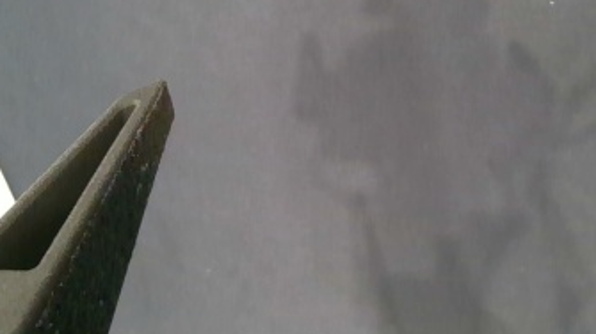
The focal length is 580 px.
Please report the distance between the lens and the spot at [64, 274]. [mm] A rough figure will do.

81

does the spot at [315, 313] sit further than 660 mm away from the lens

no

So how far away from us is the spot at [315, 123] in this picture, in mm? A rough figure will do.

323

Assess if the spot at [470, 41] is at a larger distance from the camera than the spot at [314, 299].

no

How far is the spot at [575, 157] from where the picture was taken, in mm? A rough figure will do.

301

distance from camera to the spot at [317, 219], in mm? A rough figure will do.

345

